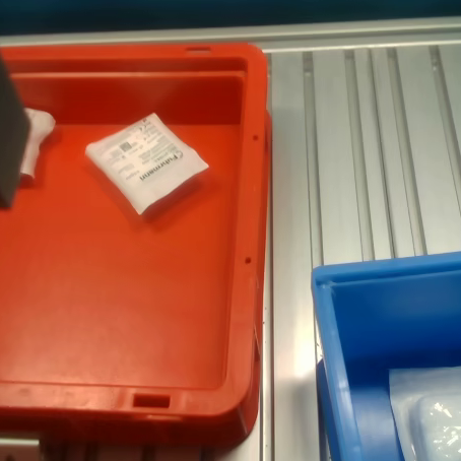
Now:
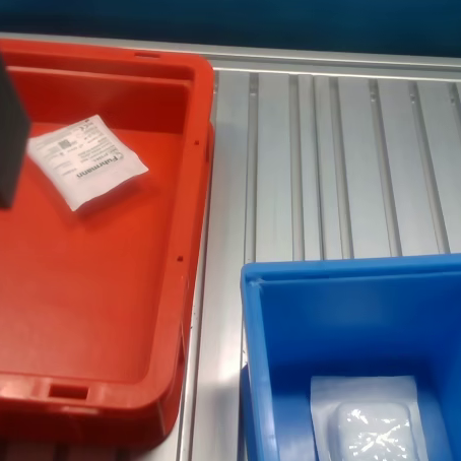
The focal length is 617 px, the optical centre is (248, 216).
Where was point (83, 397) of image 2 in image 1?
[166, 406]
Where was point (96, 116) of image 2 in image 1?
[154, 114]
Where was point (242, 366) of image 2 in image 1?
[317, 360]
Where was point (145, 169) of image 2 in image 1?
[205, 165]
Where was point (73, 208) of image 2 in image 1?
[139, 212]
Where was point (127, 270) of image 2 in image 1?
[196, 269]
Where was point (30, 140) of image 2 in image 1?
[91, 145]
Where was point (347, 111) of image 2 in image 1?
[408, 83]
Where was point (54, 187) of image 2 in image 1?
[118, 190]
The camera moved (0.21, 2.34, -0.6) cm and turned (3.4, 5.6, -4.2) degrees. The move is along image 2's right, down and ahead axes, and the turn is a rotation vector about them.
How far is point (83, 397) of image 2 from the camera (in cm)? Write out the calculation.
Match in image 1: (166, 406)
Lens distortion: small
Without the rotation = (166, 406) rotated by (-3.4, -5.6, 4.2) degrees = (86, 442)
Parallax in y = 442 - 397 = 45 px
Pixels from centre = 442 - 216 = 226 px
Depth = (focal length × move down - pixels from centre × move ahead) / parallax = (617 × 2.34 - 226 × (-0.6)) / 45 = (1443.78 - (-135.6)) / 45 = 1579.38 / 45 = 35.1 cm
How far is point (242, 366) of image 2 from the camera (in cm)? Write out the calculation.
Match in image 1: (317, 360)
Lens distortion: small
Without the rotation = (317, 360) rotated by (-3.4, -5.6, 4.2) degrees = (245, 401)
Parallax in y = 401 - 366 = 35 px
Pixels from centre = 401 - 216 = 185 px
Depth = (focal length × move down - pixels from centre × move ahead) / parallax = (617 × 2.34 - 185 × (-0.6)) / 35 = (1443.78 - (-111)) / 35 = 1554.78 / 35 = 44.4 cm
